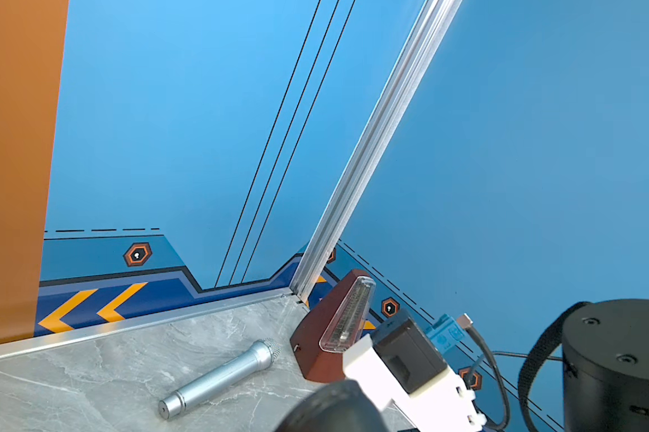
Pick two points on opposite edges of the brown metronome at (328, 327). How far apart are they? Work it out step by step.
True span ≈ 19.7 cm
Endpoints: (309, 379), (348, 273)
Span in the image = √((348 - 309)² + (379 - 273)²) = 113 px
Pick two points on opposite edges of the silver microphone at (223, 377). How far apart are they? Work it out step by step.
True span ≈ 22.1 cm
Endpoints: (161, 416), (277, 345)
Span in the image = √((277 - 161)² + (416 - 345)²) = 136 px
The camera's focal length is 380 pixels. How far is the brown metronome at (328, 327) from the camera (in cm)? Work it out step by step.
Distance from the camera = focal length × true span / span in the image = 380 × 19.7 / 113 = 66.2 cm
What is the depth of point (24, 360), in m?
0.500
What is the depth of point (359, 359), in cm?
19.8
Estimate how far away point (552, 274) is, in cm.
63.5
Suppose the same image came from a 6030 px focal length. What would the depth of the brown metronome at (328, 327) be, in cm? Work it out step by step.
Distance from the camera = focal length × true span / span in the image = 6030 × 19.7 / 113 = 1051.2 cm
